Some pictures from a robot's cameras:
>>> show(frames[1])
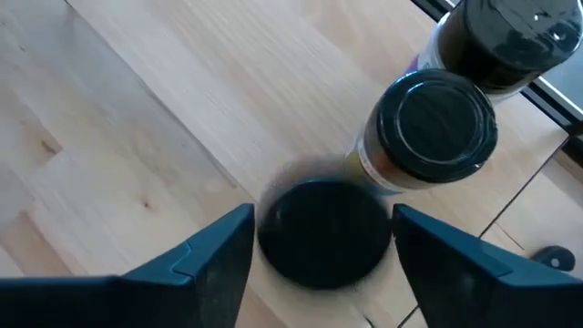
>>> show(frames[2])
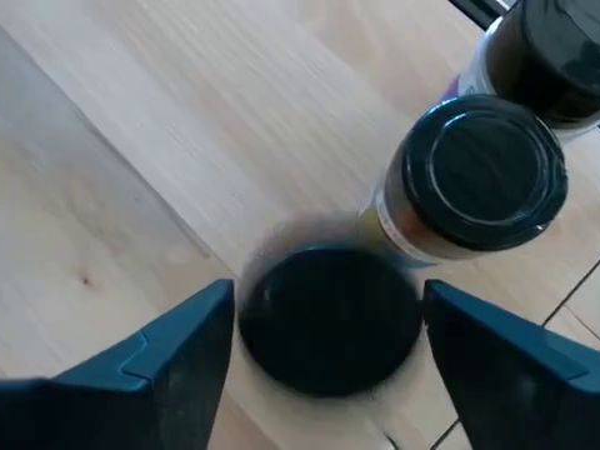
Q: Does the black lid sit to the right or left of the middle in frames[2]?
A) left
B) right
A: B
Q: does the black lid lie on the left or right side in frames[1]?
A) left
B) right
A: B
